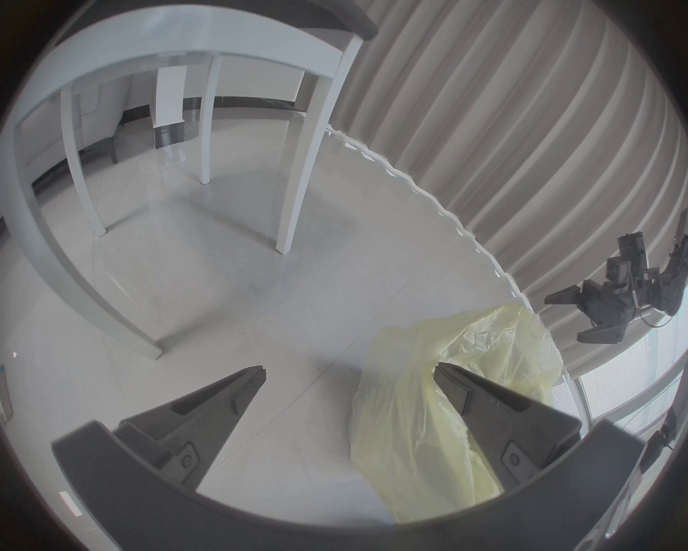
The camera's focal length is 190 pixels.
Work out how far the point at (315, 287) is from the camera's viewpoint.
40.1 cm

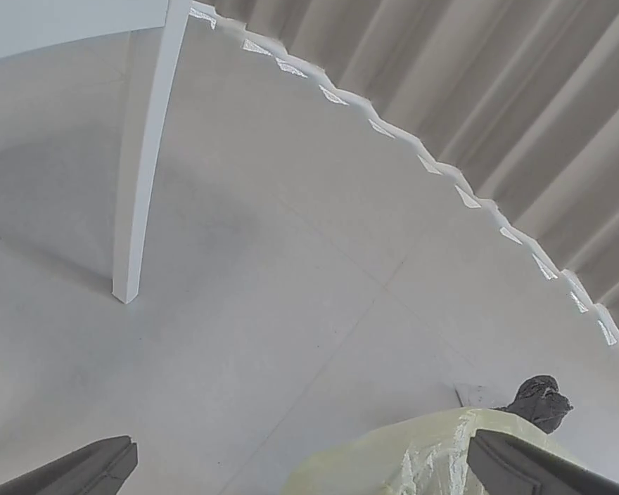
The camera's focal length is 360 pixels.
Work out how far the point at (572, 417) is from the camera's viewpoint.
69.6 cm

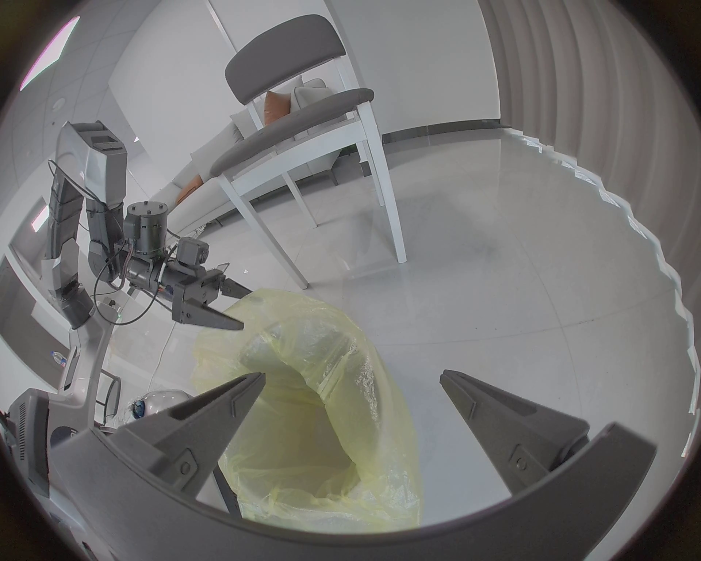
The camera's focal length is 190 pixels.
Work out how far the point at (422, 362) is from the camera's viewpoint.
36.8 cm

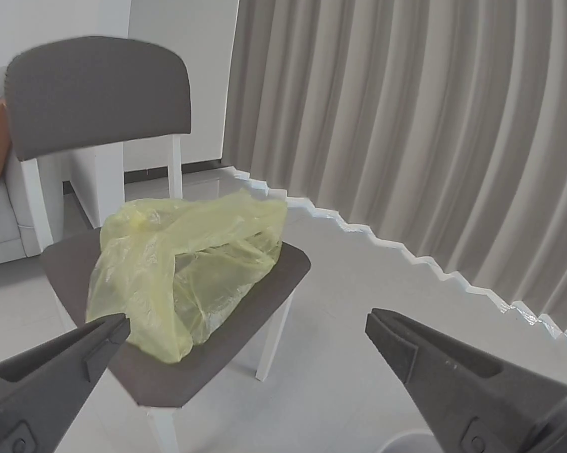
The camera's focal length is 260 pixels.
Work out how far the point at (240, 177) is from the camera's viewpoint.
219.1 cm

